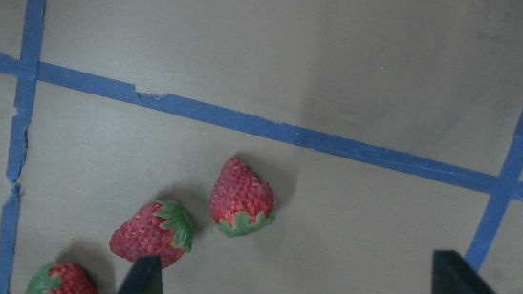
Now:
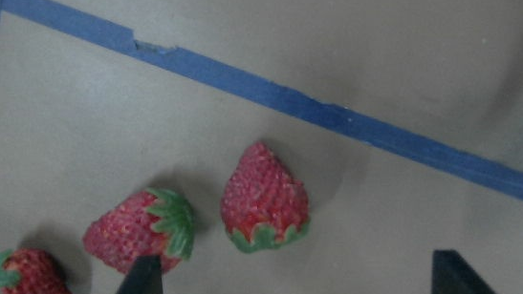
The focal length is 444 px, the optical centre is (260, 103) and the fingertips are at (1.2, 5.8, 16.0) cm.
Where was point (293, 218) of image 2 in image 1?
[261, 207]
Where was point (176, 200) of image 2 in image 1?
[176, 207]
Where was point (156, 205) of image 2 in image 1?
[162, 210]
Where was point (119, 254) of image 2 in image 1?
[139, 249]
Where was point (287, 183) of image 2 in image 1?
[255, 183]
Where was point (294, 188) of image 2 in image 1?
[261, 186]
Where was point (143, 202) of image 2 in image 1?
[153, 209]
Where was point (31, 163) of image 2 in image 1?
[63, 193]
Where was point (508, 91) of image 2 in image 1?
[404, 101]
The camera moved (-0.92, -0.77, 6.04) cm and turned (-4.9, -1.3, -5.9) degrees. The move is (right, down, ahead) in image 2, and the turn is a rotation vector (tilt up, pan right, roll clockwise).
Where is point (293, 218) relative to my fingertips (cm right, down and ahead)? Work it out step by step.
Same point in image 1: (261, 207)
Lens distortion: small
With the camera's turn undone = (261, 207) rotated by (4.9, 1.3, 5.9) degrees = (262, 168)
Disparity in y = 168 − 218 = -50 px
Pixels from centre = 168 − 103 = 65 px
Depth = (focal length × move down − pixels from centre × move ahead) / disparity = (444 × (-0.77) − 65 × 6.04) / (-50) = (-341.88 − 392.6) / (-50) = -734.48 / (-50) = 14.7 cm
Right of the camera = (x − centre x) × depth / focal length = (293 − 260) × 14.7 / 444 = 1.1 cm
Down from the camera = (y − centre y) × depth / focal length = (218 − 103) × 14.7 / 444 = 3.8 cm
From the fingertips = (right, down, depth) − fingertips = (1.1, 3.8, 14.7) − (1.2, 5.8, 16.0) = (-0.1, -2.0, -1.3) cm
Would the fingertips close on that exact spot? no
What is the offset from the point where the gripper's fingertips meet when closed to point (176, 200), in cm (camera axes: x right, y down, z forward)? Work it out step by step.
Same point in image 1: (176, 207)
Lens distortion: small
With the camera's turn undone = (176, 207) rotated by (4.9, 1.3, 5.9) degrees = (179, 159)
Disparity in y = 159 − 200 = -41 px
Pixels from centre = 159 − 103 = 56 px
Depth = (focal length × move down − pixels from centre × move ahead) / disparity = (444 × (-0.77) − 56 × 6.04) / (-41) = (-341.88 − 338.24) / (-41) = -680.12 / (-41) = 16.6 cm
Right of the camera = (x − centre x) × depth / focal length = (176 − 260) × 16.6 / 444 = -3.1 cm
Down from the camera = (y − centre y) × depth / focal length = (200 − 103) × 16.6 / 444 = 3.6 cm
From the fingertips = (right, down, depth) − fingertips = (-3.1, 3.6, 16.6) − (1.2, 5.8, 16.0) = (-4.3, -2.2, 0.6) cm
Would the fingertips close on that exact spot? no
